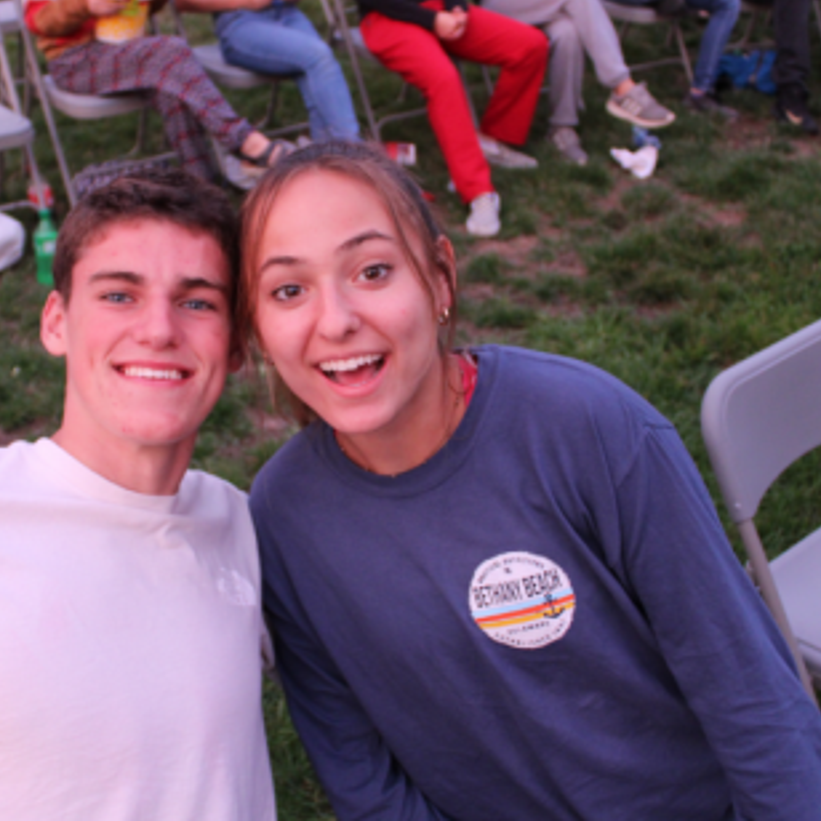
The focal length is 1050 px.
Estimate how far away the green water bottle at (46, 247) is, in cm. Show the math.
Endpoints: (47, 208), (41, 284)
True size ≈ 33.4 cm
Size in pixels = √((47 − 41)² + (284 − 208)²) = 76 px
Depth = focal length × true size ÷ size in pixels = 1050 × 33.4 ÷ 76 = 461.4 cm
